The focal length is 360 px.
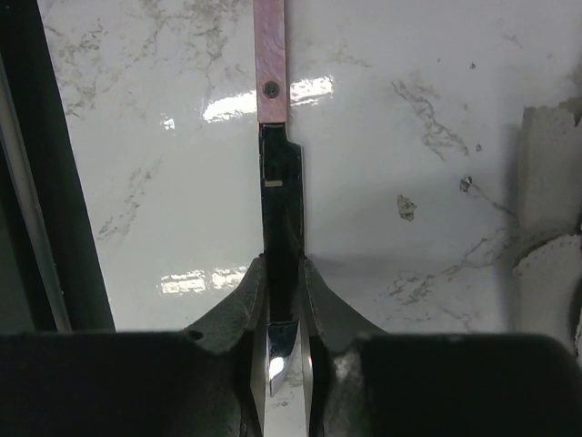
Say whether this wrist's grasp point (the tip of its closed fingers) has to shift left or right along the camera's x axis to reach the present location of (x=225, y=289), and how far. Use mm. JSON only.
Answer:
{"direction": "left", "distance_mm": 26}

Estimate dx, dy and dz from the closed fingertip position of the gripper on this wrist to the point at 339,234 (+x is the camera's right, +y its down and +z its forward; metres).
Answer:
(0.023, -0.014, 0.000)

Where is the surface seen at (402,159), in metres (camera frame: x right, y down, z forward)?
(0.045, -0.024, 0.142)

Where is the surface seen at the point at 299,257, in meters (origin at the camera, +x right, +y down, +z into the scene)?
(0.004, 0.016, 0.149)

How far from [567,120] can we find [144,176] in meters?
0.16

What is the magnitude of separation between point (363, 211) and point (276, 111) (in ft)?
0.17

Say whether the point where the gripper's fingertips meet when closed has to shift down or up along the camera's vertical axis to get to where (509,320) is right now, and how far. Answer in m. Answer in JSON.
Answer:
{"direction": "down", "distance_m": 0.021}

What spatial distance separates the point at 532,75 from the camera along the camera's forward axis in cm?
13.1

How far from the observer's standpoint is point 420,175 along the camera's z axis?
0.14m

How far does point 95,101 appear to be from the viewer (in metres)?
0.15

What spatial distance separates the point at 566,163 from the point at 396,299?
79mm

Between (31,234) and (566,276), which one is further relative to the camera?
(31,234)

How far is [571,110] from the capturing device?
121 millimetres

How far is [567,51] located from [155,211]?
0.17 meters

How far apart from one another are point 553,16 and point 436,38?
0.133 feet

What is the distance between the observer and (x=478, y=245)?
144 mm

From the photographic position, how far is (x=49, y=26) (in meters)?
0.15

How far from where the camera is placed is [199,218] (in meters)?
0.15

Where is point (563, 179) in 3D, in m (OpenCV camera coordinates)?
(0.094, -0.014, 0.121)

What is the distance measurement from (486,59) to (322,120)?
65 mm

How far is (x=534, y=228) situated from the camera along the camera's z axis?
0.411 ft

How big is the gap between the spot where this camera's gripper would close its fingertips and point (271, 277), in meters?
0.007

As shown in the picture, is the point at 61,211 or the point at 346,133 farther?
the point at 61,211

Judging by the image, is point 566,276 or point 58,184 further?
point 58,184

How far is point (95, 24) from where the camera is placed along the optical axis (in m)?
0.15
